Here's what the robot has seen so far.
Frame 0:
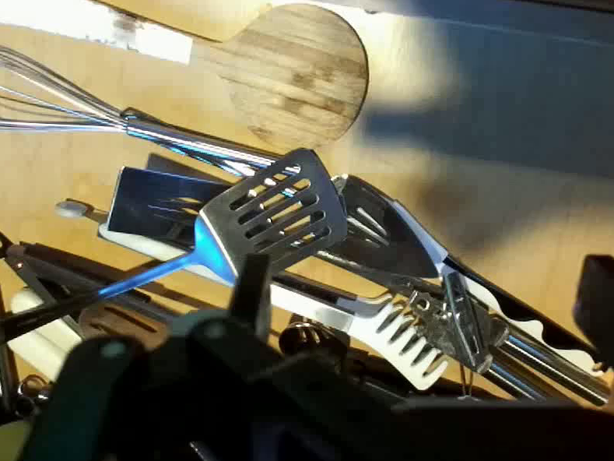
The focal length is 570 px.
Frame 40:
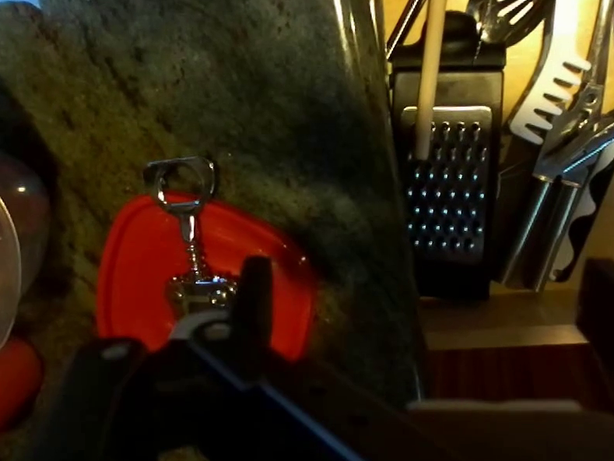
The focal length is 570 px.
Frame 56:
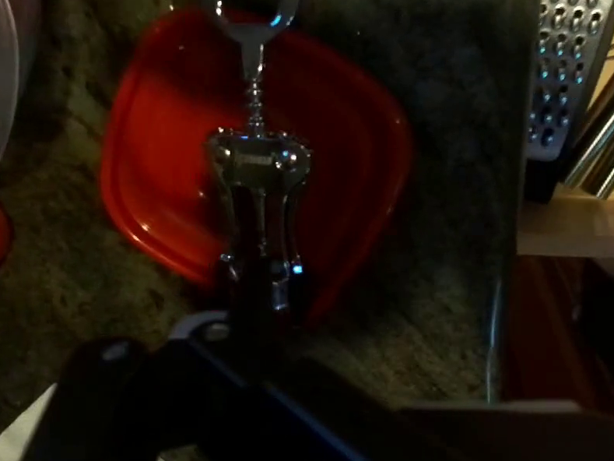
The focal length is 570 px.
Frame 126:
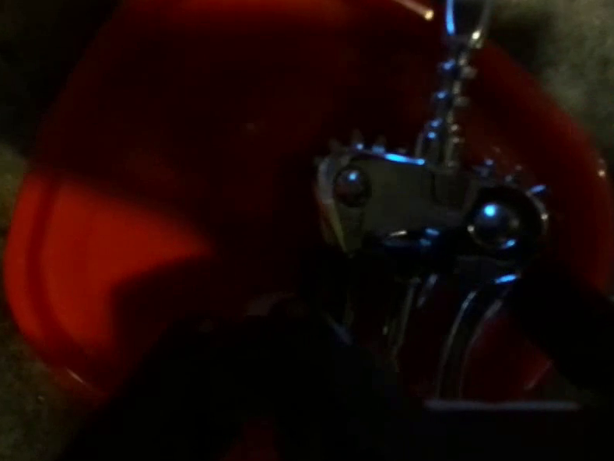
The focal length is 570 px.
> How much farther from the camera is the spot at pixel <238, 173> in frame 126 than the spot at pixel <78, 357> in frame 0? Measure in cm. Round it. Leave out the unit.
6
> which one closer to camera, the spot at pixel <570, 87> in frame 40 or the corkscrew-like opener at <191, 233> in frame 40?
corkscrew-like opener at <191, 233> in frame 40
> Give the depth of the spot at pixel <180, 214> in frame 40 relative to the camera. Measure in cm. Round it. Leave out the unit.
38
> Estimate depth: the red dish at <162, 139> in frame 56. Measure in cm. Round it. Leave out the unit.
31
